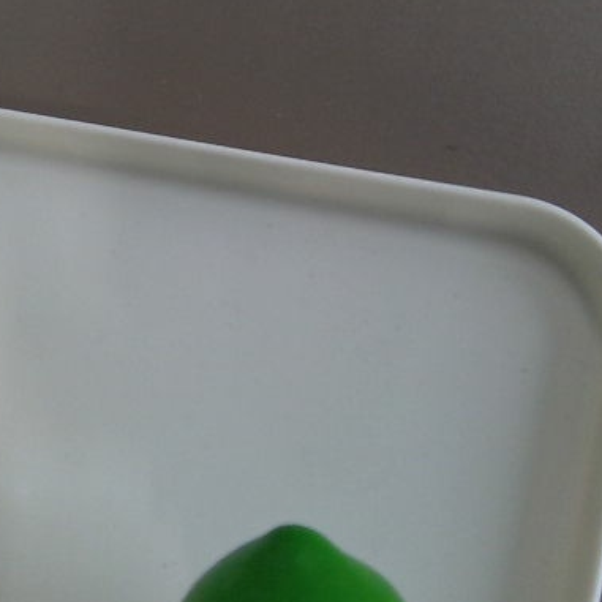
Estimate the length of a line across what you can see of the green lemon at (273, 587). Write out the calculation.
Real span ≈ 4.0 cm
Edges: (191, 587), (394, 587)
Span in the image = 394 - 191 = 203 px
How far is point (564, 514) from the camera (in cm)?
18.6
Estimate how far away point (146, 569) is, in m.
0.209
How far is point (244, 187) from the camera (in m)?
0.213
